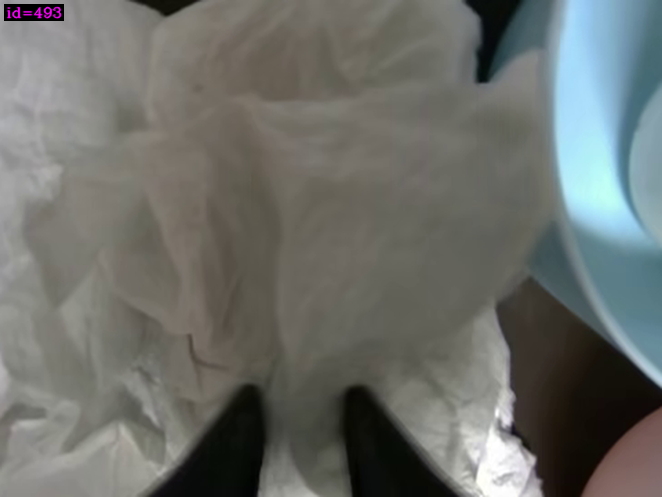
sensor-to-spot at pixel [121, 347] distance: 0.10 m
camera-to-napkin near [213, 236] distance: 0.09 m
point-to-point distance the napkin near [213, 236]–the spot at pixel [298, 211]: 0.02 m
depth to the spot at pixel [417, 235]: 0.10 m
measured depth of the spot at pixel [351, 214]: 0.09 m
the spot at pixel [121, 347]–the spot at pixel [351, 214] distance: 0.06 m
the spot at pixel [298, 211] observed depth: 0.09 m
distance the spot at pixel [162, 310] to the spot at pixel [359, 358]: 0.05 m
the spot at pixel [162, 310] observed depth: 0.10 m
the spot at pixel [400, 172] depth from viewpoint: 0.10 m
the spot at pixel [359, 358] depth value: 0.10 m
